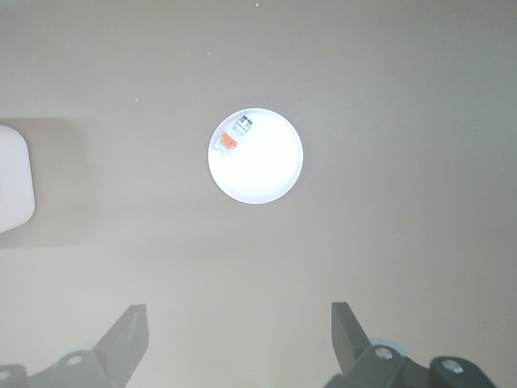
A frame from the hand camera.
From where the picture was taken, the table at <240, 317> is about 668 millimeters away.
